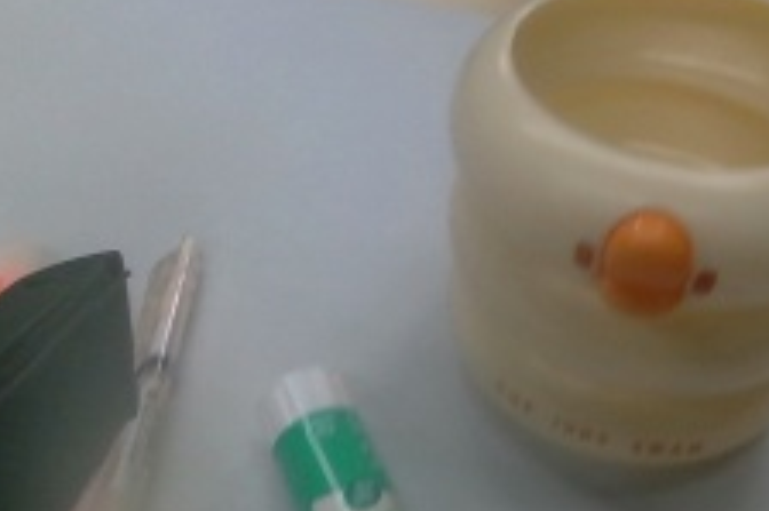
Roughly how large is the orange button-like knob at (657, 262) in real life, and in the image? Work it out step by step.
True span: about 1.7 cm
Opposite edges: (599, 262), (691, 262)
Span in the image = 691 - 599 = 92 px
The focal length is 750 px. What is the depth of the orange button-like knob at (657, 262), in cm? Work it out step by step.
Distance = focal length * true span / span in the image = 750 * 1.7 / 92 = 13.9 cm
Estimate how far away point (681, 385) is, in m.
0.168
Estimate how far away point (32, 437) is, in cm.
6.9
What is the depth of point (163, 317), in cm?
23.2
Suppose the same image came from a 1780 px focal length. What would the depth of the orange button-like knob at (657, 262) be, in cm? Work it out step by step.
Distance = focal length * true span / span in the image = 1780 * 1.7 / 92 = 32.9 cm
